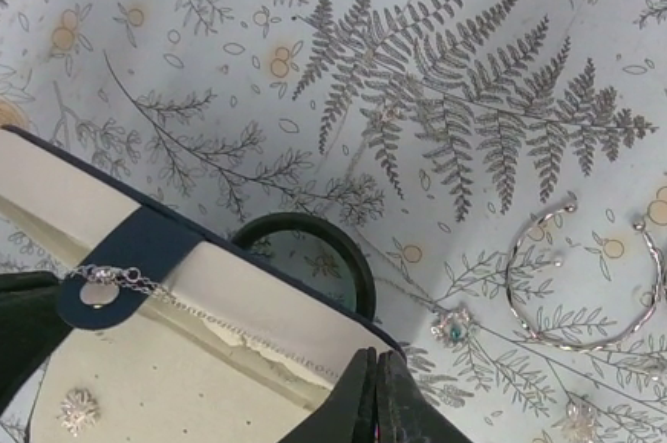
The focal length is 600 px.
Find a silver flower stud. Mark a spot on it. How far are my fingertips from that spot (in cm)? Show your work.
Where the fingertips would meet: pixel (378, 361), depth ≈ 14.9 cm
Silver flower stud: pixel (78, 408), depth ≈ 28.9 cm
Ahead = object depth - fingertip depth = 28.9 - 14.9 = 14.0 cm
Right of the fingertips ≈ -14.6 cm
Down from the fingertips ≈ 4.1 cm
Distance = √(ahead² + right² + down²) = √(14.0² + (-14.6)² + 4.1²) = 20.6 cm
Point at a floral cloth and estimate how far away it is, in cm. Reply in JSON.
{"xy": [418, 80], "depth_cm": 26.5}
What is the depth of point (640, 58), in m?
0.245
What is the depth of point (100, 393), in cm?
28.5
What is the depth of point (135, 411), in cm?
28.2
